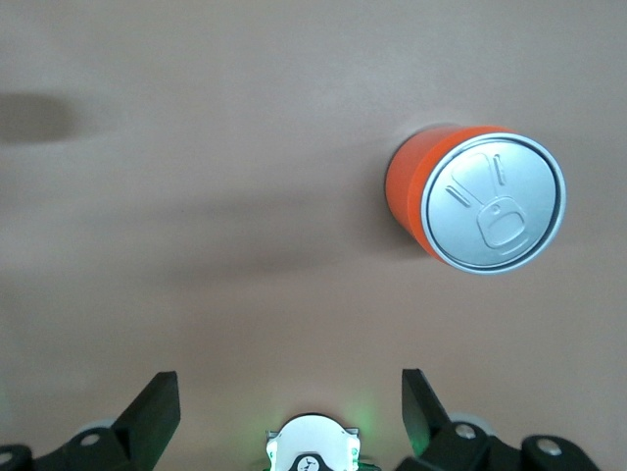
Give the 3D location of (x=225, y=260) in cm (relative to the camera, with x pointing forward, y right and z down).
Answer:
(66.6, -15.8, 4.1)

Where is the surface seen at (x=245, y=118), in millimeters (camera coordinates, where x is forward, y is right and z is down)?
(600, -112, -188)

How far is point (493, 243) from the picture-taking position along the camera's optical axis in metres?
0.441

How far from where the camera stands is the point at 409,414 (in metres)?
0.149

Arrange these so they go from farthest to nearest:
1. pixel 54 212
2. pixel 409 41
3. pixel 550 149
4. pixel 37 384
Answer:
pixel 37 384 → pixel 54 212 → pixel 550 149 → pixel 409 41

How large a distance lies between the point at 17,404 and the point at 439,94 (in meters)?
0.989

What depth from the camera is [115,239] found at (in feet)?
2.165

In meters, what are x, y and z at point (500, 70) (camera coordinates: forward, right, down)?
(0.573, 0.281, -0.254)

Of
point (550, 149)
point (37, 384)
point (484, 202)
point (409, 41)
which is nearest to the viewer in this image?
point (484, 202)

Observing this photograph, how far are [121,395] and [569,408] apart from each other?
88.5cm

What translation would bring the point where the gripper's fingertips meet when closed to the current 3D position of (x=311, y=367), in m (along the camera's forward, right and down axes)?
(0.559, 0.002, 0.189)

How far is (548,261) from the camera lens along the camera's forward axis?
65.3 cm

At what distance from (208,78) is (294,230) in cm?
27.4

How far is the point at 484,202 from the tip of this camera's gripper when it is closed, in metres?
0.347

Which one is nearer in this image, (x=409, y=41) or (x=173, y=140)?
(x=409, y=41)

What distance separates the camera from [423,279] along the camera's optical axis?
26.31 inches

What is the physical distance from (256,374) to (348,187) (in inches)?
15.66

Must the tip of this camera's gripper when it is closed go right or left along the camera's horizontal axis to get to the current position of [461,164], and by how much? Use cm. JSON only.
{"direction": "right", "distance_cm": 17.2}

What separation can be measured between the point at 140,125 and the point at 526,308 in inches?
28.90

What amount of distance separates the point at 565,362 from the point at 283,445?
1.838 feet

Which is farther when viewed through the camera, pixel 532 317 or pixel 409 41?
pixel 532 317

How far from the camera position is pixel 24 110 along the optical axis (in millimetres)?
602

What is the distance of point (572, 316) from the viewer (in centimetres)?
68.1

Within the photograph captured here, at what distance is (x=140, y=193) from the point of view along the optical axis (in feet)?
2.087

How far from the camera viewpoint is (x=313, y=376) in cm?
72.8

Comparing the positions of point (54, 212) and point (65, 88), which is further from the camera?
point (54, 212)

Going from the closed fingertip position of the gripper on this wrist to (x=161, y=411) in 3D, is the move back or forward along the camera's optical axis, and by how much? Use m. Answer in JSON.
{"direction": "back", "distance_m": 0.028}
